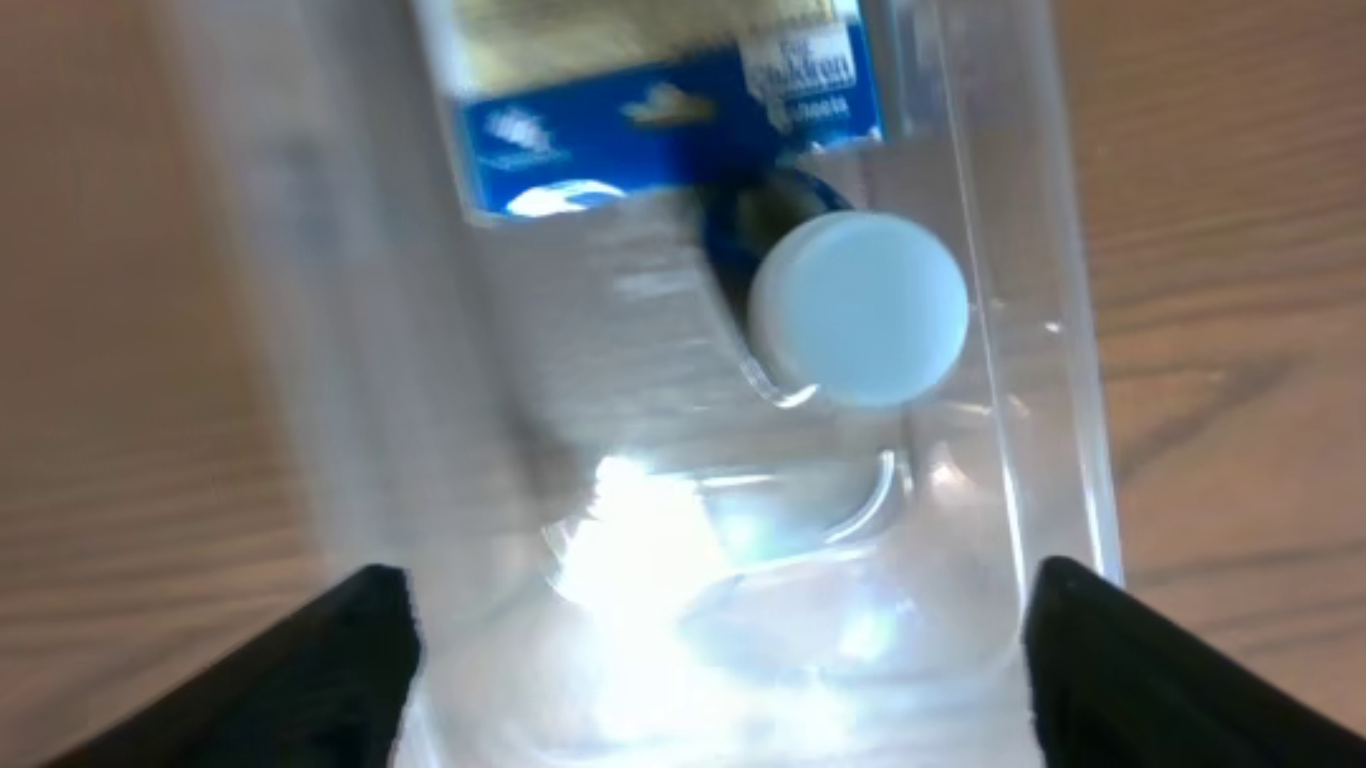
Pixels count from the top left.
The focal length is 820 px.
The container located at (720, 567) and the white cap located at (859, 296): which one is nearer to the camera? white cap
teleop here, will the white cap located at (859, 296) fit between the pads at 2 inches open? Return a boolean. true
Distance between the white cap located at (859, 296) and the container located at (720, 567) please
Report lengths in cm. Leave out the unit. 14.9
